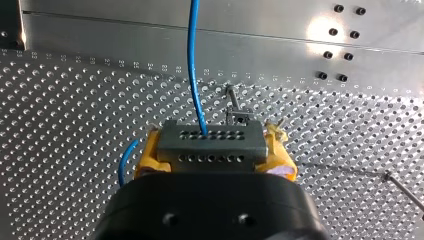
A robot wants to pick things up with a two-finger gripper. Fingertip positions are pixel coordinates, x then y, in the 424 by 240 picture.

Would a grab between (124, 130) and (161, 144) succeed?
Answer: No

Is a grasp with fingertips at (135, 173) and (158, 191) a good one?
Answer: No

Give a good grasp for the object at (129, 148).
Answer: [[115, 147], [139, 167]]

